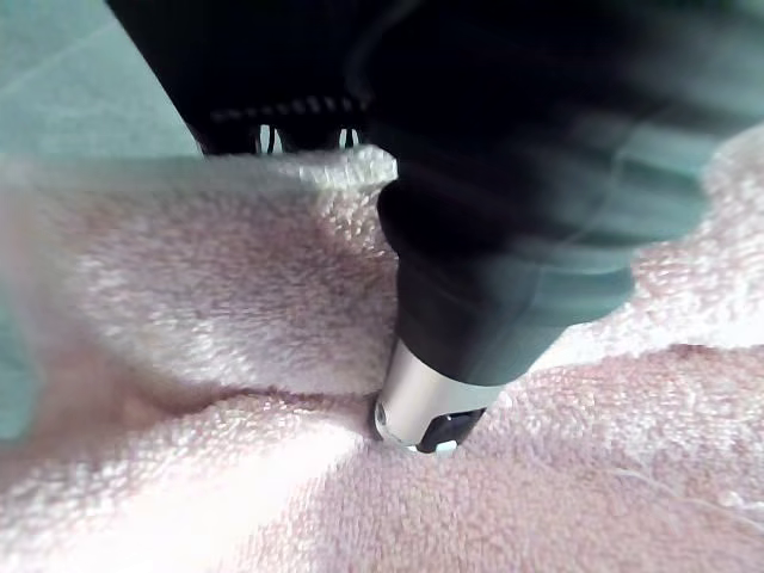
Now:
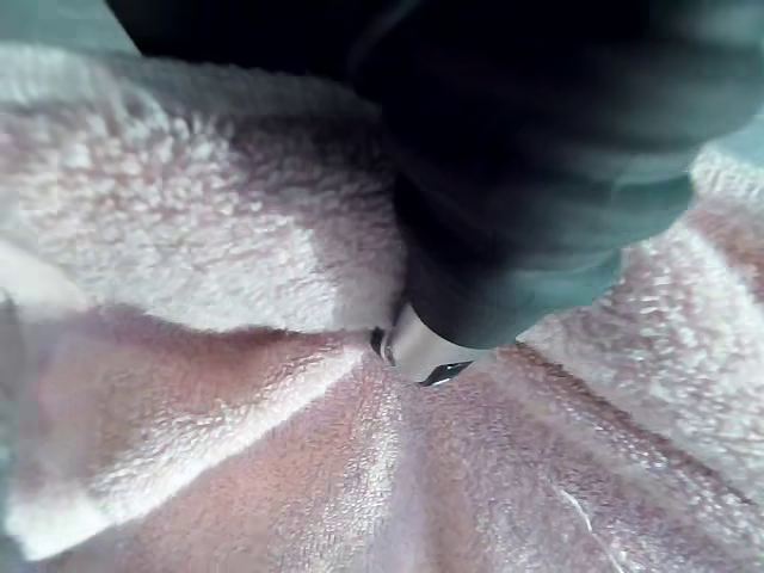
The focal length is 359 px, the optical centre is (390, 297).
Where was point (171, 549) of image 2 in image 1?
out of view
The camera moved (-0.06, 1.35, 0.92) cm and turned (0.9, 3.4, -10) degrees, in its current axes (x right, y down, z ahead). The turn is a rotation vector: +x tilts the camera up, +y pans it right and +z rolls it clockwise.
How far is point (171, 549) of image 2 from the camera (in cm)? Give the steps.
In image 1: out of view, so can't triangulate
Estimated depth: about 9.9 cm
